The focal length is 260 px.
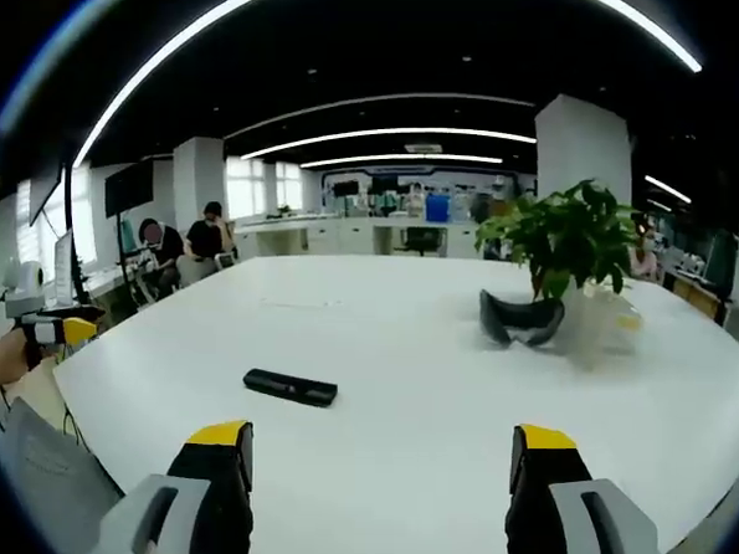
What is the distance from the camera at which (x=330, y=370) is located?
38.8 cm

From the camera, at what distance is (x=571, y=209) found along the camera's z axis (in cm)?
35.8

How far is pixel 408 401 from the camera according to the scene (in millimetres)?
315

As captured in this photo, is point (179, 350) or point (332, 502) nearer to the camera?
point (332, 502)

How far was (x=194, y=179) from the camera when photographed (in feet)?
7.41

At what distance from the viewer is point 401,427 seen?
10.75 inches

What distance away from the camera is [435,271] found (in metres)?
0.89

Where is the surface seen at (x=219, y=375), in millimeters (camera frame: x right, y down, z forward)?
(-255, 160, 367)

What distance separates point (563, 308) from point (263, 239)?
9.013ft

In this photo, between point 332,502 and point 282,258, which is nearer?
point 332,502

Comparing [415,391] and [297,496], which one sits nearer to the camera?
[297,496]

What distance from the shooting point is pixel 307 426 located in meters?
0.28

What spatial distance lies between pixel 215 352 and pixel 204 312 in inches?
9.82

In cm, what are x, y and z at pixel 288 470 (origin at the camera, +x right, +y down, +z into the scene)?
(-8.8, 20.1, 21.3)

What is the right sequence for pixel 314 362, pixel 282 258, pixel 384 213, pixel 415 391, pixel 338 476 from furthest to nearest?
pixel 384 213 > pixel 282 258 > pixel 314 362 > pixel 415 391 > pixel 338 476

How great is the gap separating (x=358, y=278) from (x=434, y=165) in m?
4.15

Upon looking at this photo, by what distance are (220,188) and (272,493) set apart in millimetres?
3258

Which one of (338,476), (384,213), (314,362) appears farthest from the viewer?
(384,213)

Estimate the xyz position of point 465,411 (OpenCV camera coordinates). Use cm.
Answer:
(12.1, 17.0, 28.6)

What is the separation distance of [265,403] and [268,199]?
14.754ft

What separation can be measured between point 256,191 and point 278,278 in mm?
3806

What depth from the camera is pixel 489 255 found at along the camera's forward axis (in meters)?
2.21

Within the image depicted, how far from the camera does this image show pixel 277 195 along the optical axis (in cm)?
431.9
